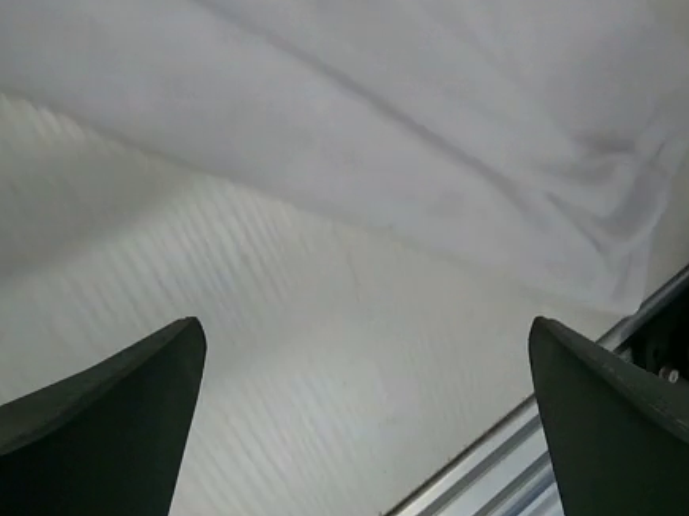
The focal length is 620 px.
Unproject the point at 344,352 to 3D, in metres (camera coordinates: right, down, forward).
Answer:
(0.000, 0.040, 0.264)

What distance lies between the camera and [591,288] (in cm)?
34.3

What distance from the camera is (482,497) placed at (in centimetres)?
33.5

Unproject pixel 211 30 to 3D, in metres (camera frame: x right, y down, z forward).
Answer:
(-0.043, -0.073, 0.202)

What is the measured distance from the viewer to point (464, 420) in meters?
0.315

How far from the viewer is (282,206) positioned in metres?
0.233

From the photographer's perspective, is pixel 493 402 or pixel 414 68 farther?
pixel 493 402

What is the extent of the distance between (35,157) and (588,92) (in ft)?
0.816

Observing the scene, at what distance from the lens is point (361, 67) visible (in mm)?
236

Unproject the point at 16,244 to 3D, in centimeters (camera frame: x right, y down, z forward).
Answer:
(-9.9, -0.4, 19.0)

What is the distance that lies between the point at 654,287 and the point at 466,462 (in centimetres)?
16.7

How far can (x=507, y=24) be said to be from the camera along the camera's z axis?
267mm

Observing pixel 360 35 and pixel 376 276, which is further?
pixel 376 276

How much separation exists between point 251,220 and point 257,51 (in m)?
0.059

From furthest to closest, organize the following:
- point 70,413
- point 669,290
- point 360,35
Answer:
point 669,290, point 360,35, point 70,413

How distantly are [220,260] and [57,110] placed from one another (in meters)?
0.072

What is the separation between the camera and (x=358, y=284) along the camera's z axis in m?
0.260

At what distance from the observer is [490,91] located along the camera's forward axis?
10.66 inches

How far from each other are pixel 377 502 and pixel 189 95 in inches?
8.04

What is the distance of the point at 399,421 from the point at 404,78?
155 millimetres

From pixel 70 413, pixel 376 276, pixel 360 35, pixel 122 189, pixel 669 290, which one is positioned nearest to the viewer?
pixel 70 413

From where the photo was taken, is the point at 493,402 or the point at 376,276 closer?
the point at 376,276

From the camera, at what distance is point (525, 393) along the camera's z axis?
0.335 m
